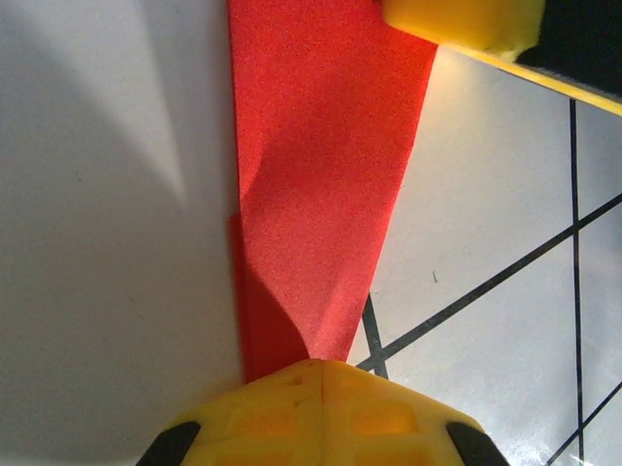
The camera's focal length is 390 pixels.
What depth would a depth sensor at the camera report for the spot at (369,330)? Reply in plain English.
Somewhere near 10.2 centimeters.
Need the farther of the spot at (544,225) and the spot at (284,218) from the camera. Reply in plain English.
That would be the spot at (544,225).
So how far is the spot at (284,218) from the spot at (61,81)? Reply in plain English.
About 4.5 centimeters, straight-line.
i need the depth for the spot at (233,300)
Reply in plain English.
Close to 8.1 centimeters.
